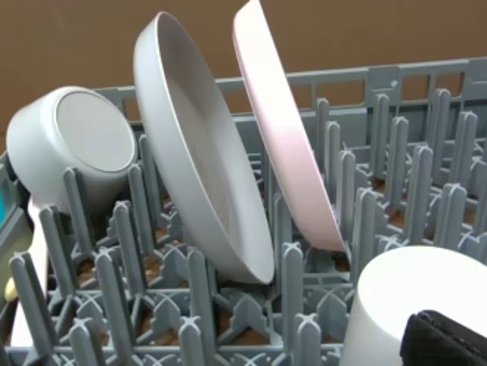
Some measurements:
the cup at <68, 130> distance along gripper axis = 29 centimetres
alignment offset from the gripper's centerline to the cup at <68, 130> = left by 9 centimetres; down by 7 centimetres
